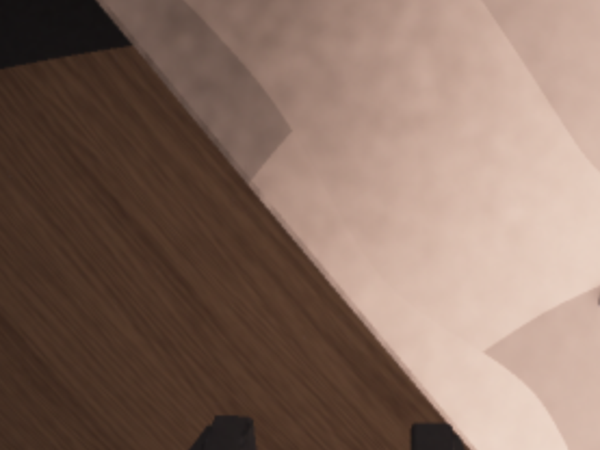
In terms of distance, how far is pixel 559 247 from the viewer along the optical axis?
135 mm

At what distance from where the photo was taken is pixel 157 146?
97.2cm

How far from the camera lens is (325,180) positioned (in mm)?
140

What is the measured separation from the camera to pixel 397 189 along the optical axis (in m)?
0.14

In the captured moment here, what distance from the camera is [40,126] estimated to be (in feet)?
3.27

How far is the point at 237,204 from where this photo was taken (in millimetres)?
978

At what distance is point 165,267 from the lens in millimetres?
1029

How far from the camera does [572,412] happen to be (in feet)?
0.48

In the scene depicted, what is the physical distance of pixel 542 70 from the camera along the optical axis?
0.12 meters
